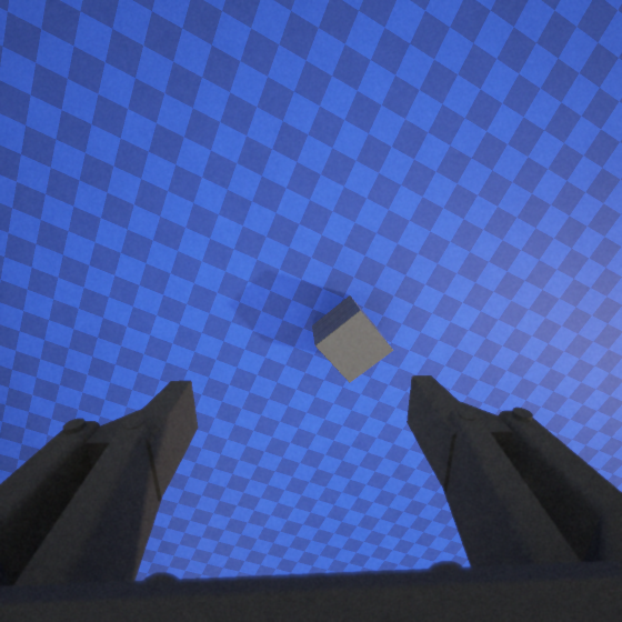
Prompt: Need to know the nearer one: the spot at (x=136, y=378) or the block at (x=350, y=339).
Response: Looks like the block at (x=350, y=339).

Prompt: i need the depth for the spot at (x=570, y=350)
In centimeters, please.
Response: I'd estimate 26.1cm.

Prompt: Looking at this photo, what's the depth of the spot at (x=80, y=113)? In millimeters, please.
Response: It's roughly 188mm from the lens.

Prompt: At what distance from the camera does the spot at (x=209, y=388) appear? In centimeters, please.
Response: Close to 25.5cm.

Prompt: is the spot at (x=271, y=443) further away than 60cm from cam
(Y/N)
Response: N.

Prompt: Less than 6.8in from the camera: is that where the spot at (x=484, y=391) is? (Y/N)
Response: N.

